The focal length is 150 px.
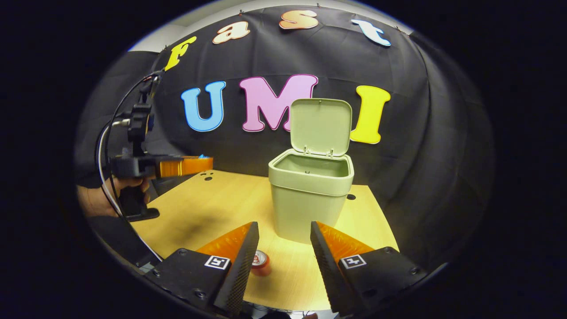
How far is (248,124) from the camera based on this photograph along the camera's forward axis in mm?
639

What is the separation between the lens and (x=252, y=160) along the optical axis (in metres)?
0.76

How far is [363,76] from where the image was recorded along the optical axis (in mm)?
409

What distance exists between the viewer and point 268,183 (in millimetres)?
772

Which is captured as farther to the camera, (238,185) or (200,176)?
(200,176)

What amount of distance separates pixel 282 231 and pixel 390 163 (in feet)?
2.10

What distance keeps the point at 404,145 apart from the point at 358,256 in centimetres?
73.2

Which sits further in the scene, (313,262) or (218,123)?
(218,123)

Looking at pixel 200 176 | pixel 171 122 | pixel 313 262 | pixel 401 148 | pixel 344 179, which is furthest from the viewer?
pixel 200 176

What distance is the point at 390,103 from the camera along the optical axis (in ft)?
1.42

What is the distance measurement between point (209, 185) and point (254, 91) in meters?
0.62

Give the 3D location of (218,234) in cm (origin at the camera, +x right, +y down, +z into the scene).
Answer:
(-22.6, 27.4, 40.1)

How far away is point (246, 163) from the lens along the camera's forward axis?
0.79 m

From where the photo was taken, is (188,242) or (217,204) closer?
(188,242)

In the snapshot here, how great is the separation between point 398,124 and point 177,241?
1055 mm

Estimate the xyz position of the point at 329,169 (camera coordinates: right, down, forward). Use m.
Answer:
(0.158, 0.019, 0.471)

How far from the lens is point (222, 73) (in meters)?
0.51

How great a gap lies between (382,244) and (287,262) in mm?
337

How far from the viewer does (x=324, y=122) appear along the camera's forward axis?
40.3cm

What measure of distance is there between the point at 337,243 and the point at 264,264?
0.733 feet

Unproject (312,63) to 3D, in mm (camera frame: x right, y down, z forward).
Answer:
(117, -471, 435)

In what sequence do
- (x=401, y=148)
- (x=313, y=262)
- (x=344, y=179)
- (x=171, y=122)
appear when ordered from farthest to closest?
(x=171, y=122) → (x=401, y=148) → (x=313, y=262) → (x=344, y=179)

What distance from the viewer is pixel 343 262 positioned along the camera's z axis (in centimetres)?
6.4
